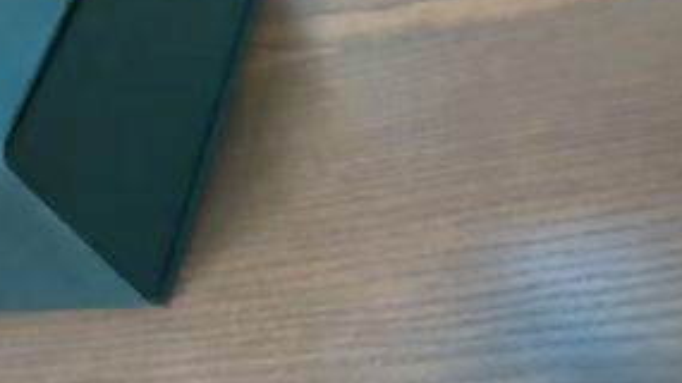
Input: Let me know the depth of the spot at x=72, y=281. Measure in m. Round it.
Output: 0.26
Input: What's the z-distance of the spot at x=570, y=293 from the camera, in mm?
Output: 222
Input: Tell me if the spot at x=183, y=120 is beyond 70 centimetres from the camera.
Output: No
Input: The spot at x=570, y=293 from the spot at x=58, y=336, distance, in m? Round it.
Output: 0.17
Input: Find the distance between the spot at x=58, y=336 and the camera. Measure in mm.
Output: 276
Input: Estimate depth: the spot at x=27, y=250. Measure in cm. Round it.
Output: 25
